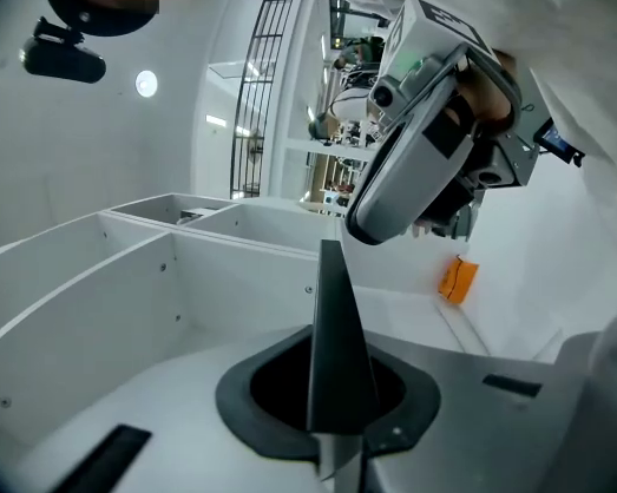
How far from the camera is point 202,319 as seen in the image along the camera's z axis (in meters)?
0.366

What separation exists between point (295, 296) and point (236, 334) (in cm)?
19.0

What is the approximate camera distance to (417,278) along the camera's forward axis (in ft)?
1.928

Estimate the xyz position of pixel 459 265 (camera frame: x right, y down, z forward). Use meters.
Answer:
(0.517, 0.072, 0.492)

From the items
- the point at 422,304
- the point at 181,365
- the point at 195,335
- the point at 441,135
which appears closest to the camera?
the point at 441,135

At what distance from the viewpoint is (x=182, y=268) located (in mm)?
315

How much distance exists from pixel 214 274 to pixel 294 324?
18.0 centimetres

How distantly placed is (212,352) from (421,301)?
0.656m

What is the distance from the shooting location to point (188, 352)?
0.309m

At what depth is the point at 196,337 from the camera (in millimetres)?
348

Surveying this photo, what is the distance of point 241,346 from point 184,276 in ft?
0.620

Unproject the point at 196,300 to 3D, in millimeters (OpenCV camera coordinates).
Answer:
(-240, 115, 344)

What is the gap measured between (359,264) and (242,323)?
415mm

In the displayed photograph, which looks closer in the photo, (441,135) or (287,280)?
(441,135)

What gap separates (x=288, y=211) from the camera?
0.548 metres

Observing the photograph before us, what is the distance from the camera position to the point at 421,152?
6.9cm

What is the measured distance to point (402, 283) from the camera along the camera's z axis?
1.974 feet

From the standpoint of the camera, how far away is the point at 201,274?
1.031ft

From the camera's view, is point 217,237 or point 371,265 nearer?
point 217,237

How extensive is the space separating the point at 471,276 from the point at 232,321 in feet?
2.407

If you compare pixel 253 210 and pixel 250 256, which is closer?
pixel 250 256

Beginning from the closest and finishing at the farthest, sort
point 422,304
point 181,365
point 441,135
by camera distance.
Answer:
point 441,135
point 181,365
point 422,304

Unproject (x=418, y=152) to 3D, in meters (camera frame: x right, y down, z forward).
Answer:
(0.051, -0.044, 0.069)
